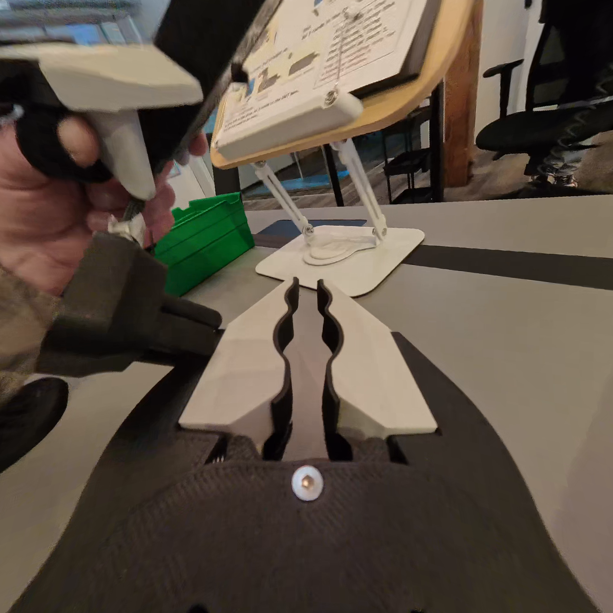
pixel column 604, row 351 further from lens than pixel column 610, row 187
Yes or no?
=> no
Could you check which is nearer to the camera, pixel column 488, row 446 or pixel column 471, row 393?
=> pixel column 488, row 446
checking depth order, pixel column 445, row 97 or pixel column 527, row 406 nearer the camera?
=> pixel column 527, row 406
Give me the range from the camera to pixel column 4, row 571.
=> 173 millimeters
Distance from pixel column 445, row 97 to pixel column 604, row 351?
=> 2604 millimeters
